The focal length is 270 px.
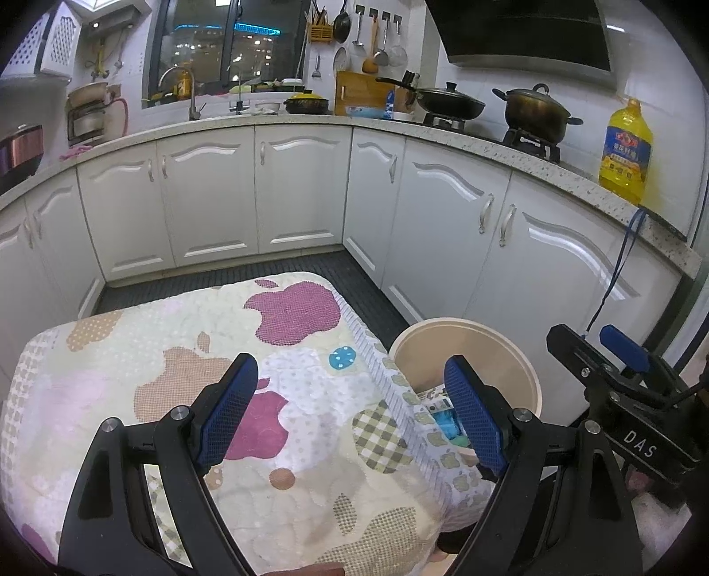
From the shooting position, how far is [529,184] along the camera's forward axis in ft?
1.543

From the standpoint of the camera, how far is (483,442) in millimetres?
71

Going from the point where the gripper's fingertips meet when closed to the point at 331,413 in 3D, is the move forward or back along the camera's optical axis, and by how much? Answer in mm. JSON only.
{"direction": "forward", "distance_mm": 113}

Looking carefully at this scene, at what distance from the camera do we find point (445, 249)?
2.555 feet

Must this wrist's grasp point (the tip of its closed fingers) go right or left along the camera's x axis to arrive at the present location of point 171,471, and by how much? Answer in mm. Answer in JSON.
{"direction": "left", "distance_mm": 44}

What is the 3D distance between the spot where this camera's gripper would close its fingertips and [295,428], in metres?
0.143

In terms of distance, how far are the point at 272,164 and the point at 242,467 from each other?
1.218 m

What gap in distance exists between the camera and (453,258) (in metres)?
0.752

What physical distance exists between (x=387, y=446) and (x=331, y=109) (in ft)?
5.499

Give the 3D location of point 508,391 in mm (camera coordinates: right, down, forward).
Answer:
(293, 187, 421)

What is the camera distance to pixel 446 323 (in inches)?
18.59

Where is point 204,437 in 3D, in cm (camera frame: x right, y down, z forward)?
(-4.2, 4.3, 6.2)

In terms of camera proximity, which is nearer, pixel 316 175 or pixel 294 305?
pixel 294 305

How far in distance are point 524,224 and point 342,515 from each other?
2.031ft

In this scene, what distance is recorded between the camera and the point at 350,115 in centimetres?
112.6

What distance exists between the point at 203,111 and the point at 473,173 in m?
1.441

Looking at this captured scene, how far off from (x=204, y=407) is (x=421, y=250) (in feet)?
2.891

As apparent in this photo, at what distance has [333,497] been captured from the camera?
0.574 ft

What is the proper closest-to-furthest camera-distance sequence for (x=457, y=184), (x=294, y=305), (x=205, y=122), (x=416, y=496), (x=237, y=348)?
(x=416, y=496), (x=237, y=348), (x=294, y=305), (x=457, y=184), (x=205, y=122)

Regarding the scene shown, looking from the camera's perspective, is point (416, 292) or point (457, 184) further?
point (416, 292)

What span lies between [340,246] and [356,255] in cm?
20.7

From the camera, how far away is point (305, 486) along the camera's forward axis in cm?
18.1

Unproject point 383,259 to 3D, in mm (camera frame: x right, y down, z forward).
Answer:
(137, -128, 1139)

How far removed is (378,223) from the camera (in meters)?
1.121

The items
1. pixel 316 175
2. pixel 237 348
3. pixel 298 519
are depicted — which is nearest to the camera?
pixel 298 519

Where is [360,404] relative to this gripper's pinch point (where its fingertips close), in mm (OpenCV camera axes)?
(10, 79, 124)

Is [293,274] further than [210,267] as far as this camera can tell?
No
